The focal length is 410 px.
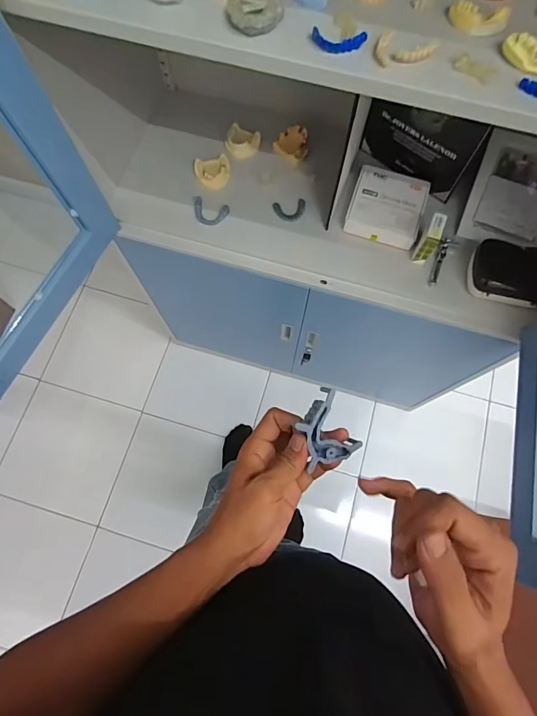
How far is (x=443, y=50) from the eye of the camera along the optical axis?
421 mm

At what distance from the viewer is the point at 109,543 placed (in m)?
1.334

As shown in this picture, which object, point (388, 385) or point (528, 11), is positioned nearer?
point (528, 11)

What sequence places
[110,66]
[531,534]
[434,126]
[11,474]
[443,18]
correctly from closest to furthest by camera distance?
[443,18]
[531,534]
[434,126]
[110,66]
[11,474]

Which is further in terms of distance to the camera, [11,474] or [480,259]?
[11,474]

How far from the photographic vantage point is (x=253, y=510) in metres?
0.362

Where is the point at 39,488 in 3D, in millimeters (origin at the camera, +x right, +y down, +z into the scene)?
(-787, 448, 1404)

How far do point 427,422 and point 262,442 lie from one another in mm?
1323

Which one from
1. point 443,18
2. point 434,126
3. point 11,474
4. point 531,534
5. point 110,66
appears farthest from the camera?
point 11,474

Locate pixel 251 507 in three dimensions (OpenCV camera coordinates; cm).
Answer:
(-1.5, 13.3, 36.3)

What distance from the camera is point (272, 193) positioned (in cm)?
81.8

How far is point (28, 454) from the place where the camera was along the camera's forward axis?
1.412 m

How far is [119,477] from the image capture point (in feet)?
4.579

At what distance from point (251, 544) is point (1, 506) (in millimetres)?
1372

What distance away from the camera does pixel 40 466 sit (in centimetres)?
141.9

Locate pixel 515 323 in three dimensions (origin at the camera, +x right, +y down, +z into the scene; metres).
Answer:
(0.449, -0.063, 0.743)

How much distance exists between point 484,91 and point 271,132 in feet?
1.940

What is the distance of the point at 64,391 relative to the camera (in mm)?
1448

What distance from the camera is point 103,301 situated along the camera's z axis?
1457 millimetres

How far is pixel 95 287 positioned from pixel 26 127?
3.075 ft

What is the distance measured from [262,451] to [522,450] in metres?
0.503

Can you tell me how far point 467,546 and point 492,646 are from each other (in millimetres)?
73

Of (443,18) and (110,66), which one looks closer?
(443,18)
